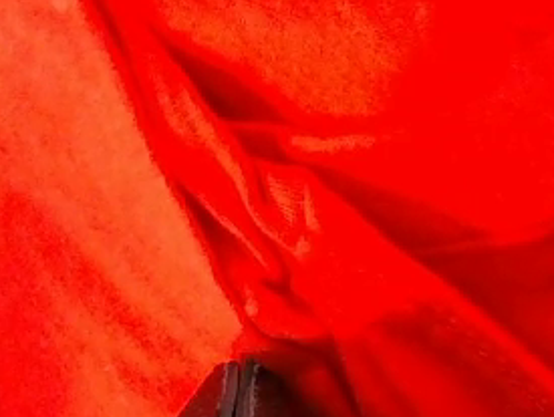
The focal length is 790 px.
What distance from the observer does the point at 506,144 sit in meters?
0.105

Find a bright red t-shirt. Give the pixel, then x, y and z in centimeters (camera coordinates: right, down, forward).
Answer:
(15, 170), at (-5.5, -0.8, 16.6)

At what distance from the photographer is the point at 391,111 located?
0.384 feet

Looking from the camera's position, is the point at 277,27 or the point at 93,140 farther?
the point at 93,140

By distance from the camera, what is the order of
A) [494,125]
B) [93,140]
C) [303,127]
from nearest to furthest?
1. [494,125]
2. [303,127]
3. [93,140]

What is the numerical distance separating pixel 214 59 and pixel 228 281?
0.120 ft

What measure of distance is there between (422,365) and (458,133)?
0.033 meters

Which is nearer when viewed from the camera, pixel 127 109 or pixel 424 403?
pixel 424 403

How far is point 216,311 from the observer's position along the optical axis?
139mm

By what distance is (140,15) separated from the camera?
0.139m

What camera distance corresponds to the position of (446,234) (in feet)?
0.370

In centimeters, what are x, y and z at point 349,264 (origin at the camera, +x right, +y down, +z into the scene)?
(1.1, 0.9, 11.8)

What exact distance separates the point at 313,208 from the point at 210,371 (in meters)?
0.038

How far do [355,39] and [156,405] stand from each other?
0.284 ft

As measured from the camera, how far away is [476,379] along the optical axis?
11.2 cm

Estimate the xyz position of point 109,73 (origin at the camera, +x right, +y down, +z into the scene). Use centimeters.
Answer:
(-2.8, -2.3, 13.7)

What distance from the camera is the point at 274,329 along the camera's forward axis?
0.415 ft

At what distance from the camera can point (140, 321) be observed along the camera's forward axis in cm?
15.8
